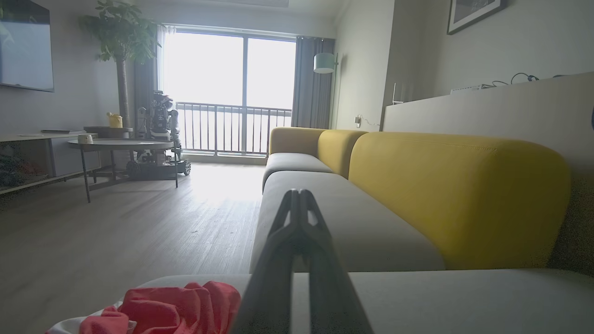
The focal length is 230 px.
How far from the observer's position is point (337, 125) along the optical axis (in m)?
3.268

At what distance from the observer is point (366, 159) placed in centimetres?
139.9

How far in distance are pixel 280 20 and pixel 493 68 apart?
3.299 m

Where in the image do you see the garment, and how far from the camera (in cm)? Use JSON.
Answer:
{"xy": [176, 305], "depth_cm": 32.2}

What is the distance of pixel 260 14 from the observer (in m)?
3.483

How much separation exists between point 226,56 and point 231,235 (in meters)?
3.442

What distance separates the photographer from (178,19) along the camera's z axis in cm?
339.1

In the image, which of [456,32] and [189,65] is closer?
[456,32]

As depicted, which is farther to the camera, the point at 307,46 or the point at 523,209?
the point at 307,46

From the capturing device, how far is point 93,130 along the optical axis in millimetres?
2308

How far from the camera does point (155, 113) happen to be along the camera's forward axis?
2.541 meters

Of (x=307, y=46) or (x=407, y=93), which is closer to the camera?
(x=407, y=93)

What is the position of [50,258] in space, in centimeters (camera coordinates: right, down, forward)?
(-120.8, 39.7, 104.0)

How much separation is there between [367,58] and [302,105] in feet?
5.457

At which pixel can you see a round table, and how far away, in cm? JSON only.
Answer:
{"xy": [121, 144], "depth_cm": 181.2}

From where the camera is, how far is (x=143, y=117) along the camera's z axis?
2562 millimetres

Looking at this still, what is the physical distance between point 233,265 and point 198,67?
3728 mm

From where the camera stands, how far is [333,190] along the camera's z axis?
118.4 centimetres

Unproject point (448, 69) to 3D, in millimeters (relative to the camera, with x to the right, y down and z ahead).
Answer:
(1042, -742, 1522)
